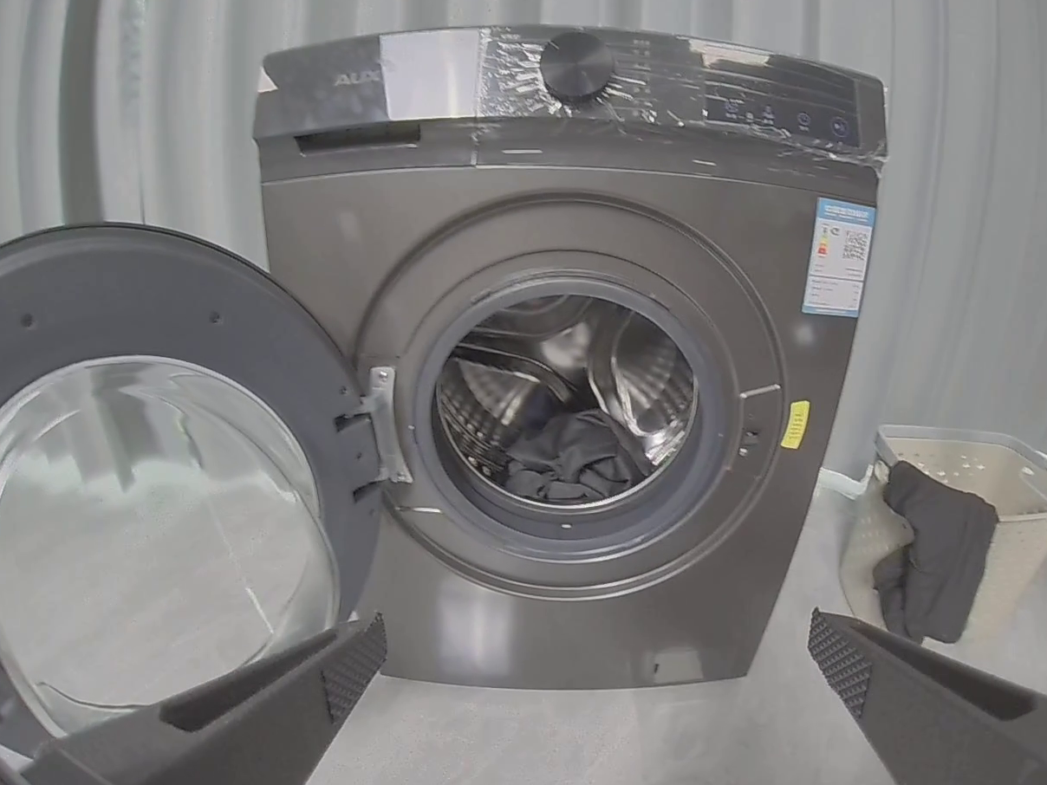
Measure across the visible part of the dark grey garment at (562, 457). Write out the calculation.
Actual size ~ 19.5 cm
Opposite edges: (508, 462), (643, 451)
Size in the image = sqrt((643 - 508)**2 + (462 - 451)**2) = 135 px
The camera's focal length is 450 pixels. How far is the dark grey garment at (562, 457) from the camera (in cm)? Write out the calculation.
Depth = focal length * actual size / size in the image = 450 * 19.5 / 135 = 65.0 cm
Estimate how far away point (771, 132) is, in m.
0.338
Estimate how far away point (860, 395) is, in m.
1.125
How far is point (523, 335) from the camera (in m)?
0.717
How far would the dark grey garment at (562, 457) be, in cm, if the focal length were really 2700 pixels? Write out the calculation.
Depth = focal length * actual size / size in the image = 2700 * 19.5 / 135 = 390.0 cm
